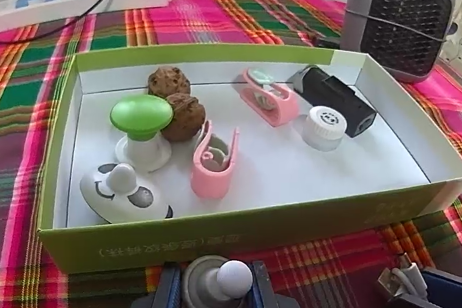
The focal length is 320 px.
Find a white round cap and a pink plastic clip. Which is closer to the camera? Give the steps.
White round cap: at (325, 126), depth ≈ 19.0 cm
Pink plastic clip: at (214, 160), depth ≈ 17.0 cm
Compare the depths: 17.0 < 19.0
Answer: pink plastic clip
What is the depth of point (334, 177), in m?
0.188
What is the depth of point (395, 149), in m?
0.212
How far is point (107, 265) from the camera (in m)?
0.133
